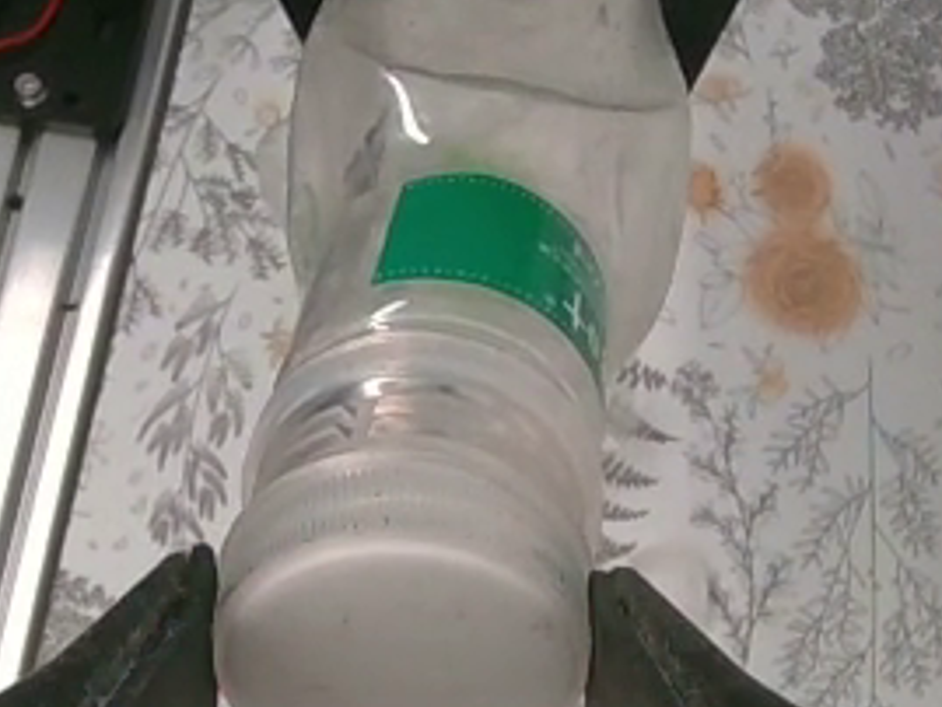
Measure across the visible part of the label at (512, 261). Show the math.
Actual size ≈ 3.0 cm
Edge pixels: (396, 210), (604, 302)
Size in pixels = √((604 - 396)² + (302 - 210)²) = 227 px
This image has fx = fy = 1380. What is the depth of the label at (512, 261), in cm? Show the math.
Distance from the camera = focal length · actual size / size in pixels = 1380 · 3.0 / 227 = 18.2 cm
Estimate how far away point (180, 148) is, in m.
0.536
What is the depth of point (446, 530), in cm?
13.6
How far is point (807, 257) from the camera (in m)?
0.533
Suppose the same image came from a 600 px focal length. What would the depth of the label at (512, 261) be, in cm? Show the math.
Distance from the camera = focal length · actual size / size in pixels = 600 · 3.0 / 227 = 7.9 cm
